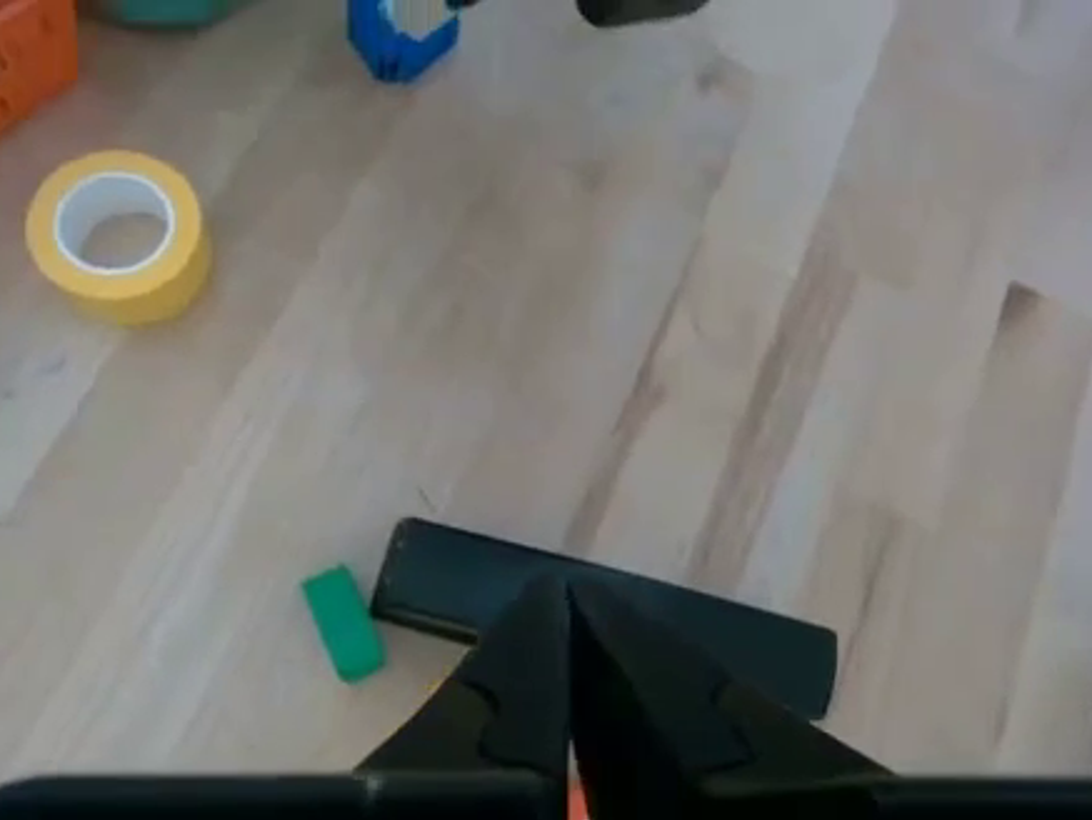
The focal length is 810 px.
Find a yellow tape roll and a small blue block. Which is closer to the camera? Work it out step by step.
Yellow tape roll: at (113, 183), depth ≈ 30.5 cm
Small blue block: at (396, 53), depth ≈ 34.2 cm
Depths: 30.5 < 34.2
Answer: yellow tape roll
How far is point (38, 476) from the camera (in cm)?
29.3
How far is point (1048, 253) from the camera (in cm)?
37.8
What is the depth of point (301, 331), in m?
0.320
